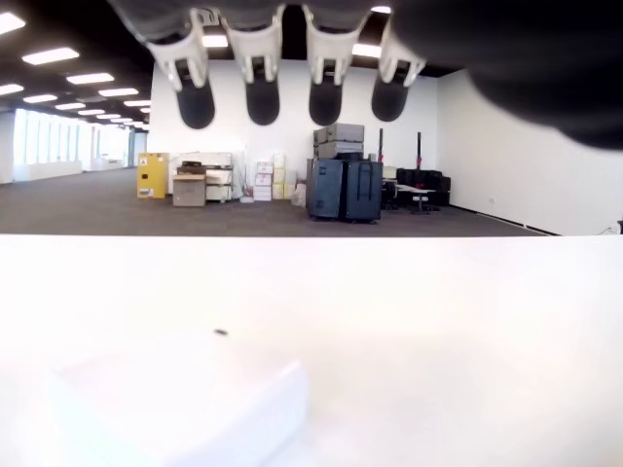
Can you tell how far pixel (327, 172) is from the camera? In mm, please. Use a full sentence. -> Seen from the camera, pixel (327, 172) lies at a depth of 4749 mm.
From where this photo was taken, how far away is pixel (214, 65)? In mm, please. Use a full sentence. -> The depth of pixel (214, 65) is 5520 mm.
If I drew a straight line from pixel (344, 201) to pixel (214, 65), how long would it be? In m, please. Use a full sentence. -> The direct distance between pixel (344, 201) and pixel (214, 65) works out to 2.860 m.
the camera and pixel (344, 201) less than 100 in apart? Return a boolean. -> false
